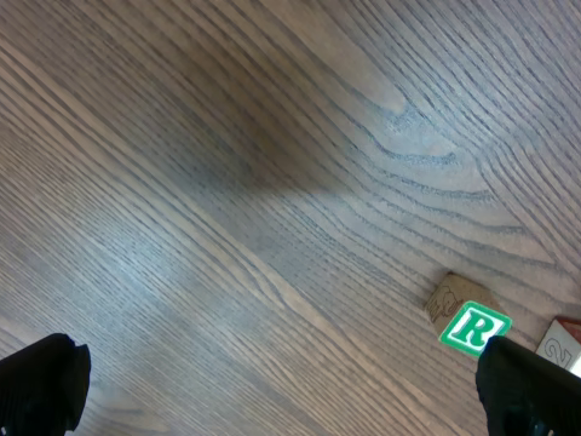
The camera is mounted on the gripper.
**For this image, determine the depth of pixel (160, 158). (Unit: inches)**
8.7 inches

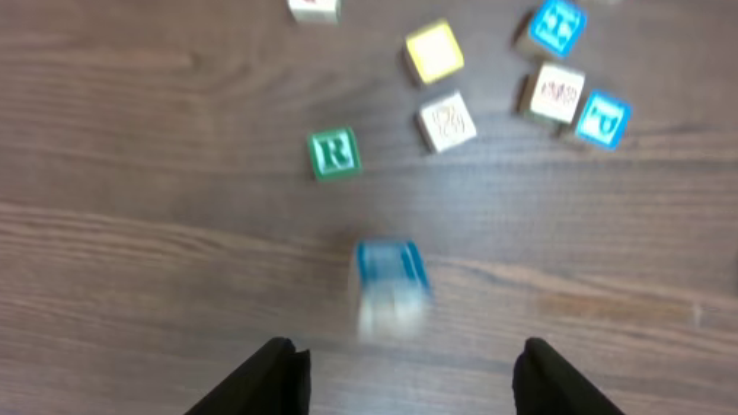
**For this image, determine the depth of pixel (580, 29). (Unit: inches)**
11.7 inches

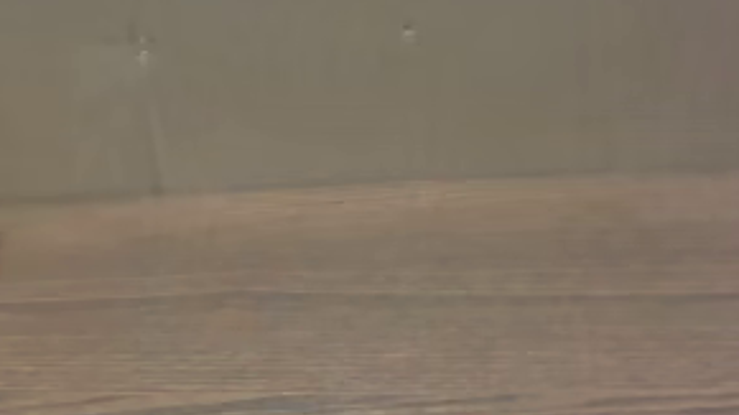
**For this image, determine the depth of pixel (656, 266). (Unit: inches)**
20.0 inches

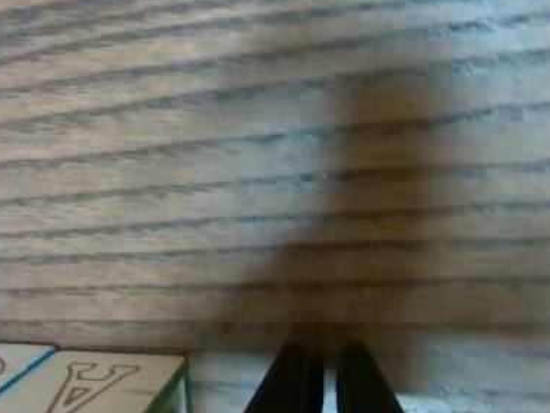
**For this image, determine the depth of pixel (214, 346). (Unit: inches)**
4.0 inches

